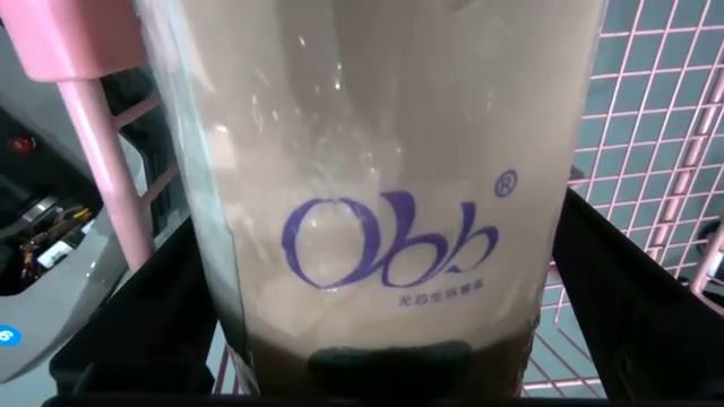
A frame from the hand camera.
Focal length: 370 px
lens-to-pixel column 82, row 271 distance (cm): 64.3
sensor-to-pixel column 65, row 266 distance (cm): 63.3
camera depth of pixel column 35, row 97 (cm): 51.3
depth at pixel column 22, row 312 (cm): 64.5
